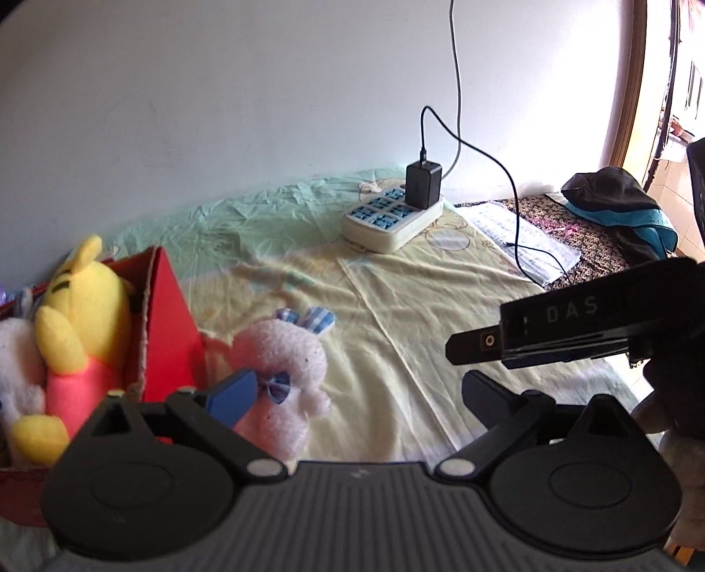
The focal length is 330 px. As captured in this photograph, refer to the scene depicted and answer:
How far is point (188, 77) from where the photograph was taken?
1.379 ft

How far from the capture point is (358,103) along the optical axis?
0.573m

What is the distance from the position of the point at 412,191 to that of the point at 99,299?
41.5 cm

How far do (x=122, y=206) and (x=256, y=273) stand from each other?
1.266 feet

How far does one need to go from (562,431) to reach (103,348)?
0.254 metres

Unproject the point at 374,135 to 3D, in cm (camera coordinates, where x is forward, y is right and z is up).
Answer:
(63.2, 2.2, 32.9)

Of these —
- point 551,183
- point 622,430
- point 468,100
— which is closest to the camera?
point 622,430

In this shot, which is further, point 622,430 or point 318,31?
point 318,31

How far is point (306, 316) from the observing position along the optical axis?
1.075 ft

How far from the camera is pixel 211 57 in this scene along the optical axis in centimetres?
41.3

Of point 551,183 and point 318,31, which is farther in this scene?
point 551,183

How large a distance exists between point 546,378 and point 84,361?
39.0 centimetres

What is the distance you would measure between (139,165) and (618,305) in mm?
688

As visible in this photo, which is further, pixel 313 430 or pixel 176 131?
pixel 176 131

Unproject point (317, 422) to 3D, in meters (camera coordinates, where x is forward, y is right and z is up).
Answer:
(0.261, -0.039, -0.110)

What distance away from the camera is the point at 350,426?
26.0cm

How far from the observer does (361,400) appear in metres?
0.279

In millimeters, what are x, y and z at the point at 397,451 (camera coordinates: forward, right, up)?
(241, 27, -127)

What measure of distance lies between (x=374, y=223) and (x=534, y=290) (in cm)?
23.4

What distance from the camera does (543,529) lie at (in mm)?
38

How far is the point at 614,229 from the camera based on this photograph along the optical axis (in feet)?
2.396

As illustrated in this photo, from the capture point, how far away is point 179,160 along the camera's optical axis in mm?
511

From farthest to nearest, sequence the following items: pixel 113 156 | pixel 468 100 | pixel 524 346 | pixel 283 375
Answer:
pixel 468 100 > pixel 113 156 > pixel 283 375 > pixel 524 346
